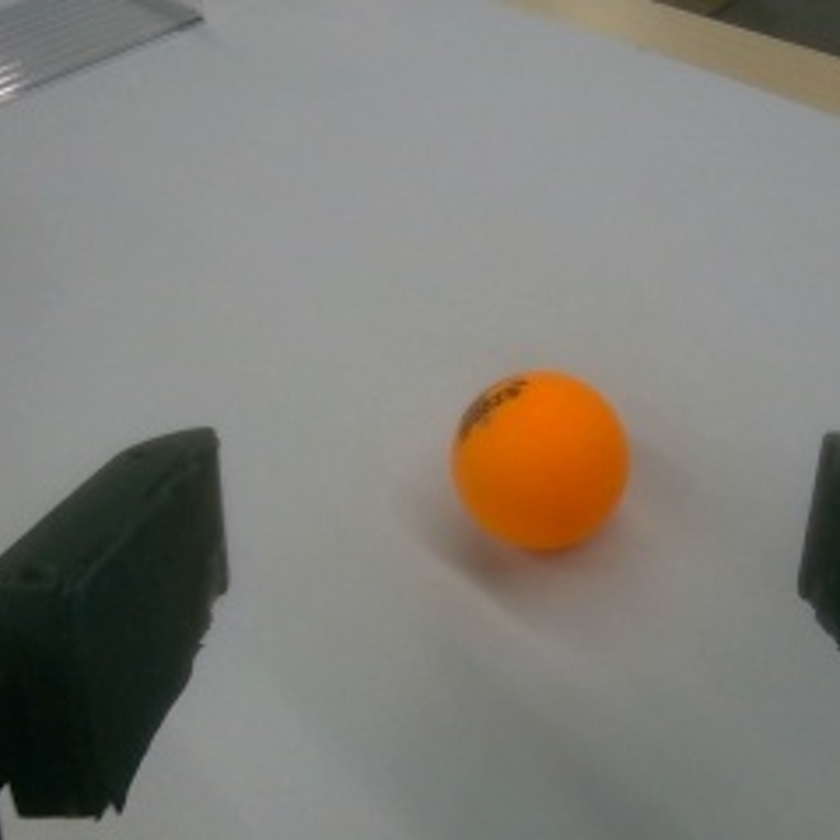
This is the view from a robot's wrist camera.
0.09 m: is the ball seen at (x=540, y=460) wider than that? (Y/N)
N
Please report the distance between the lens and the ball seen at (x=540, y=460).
0.161 m
